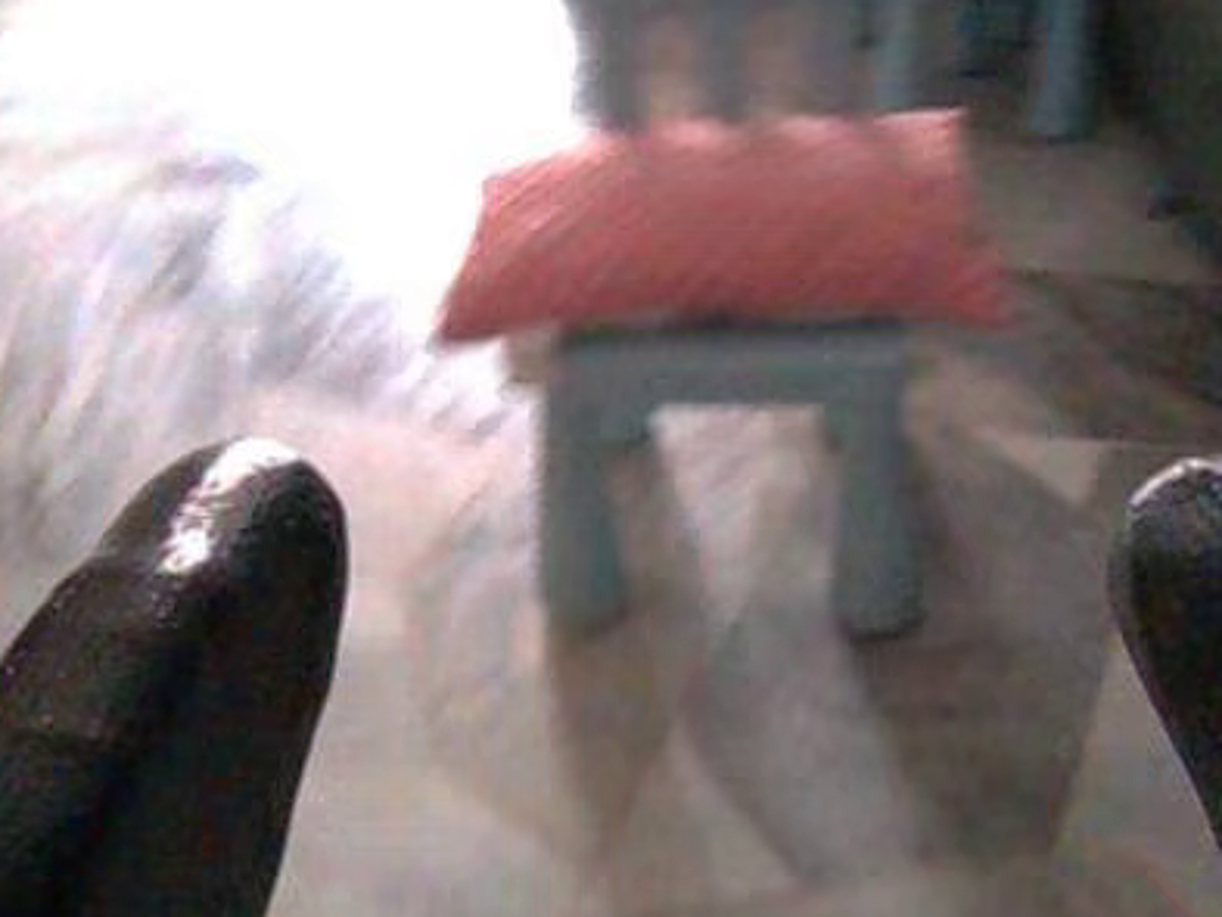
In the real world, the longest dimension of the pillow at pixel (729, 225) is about 15.5 inches.
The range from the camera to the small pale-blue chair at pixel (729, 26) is 43.7 inches.
